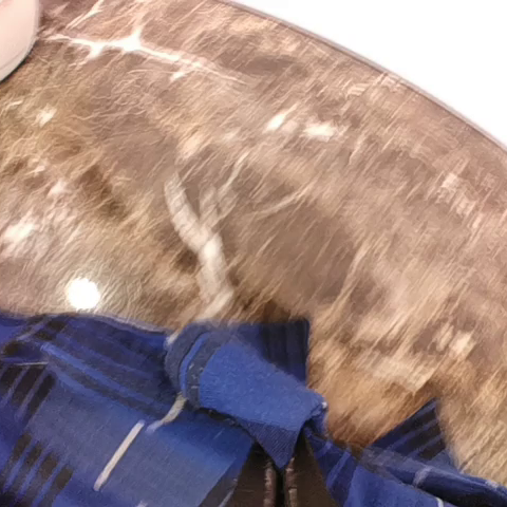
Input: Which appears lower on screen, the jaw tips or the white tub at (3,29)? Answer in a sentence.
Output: In the shot, the jaw tips appear lower than the white tub at (3,29).
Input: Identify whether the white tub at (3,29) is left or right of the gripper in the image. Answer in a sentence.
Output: With the gripper as reference, the white tub at (3,29) sits to the left.
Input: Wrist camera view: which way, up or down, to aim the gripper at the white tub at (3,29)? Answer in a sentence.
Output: In the gripper's camera frame, the direction toward the white tub at (3,29) is up.
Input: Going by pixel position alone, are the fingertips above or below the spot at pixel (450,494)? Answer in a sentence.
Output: The fingertips appear above the spot at pixel (450,494) in the picture.
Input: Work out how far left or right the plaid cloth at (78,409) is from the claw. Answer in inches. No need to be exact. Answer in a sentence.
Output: The lateral move that lines the hand up with the plaid cloth at (78,409) is 4 in to the left.
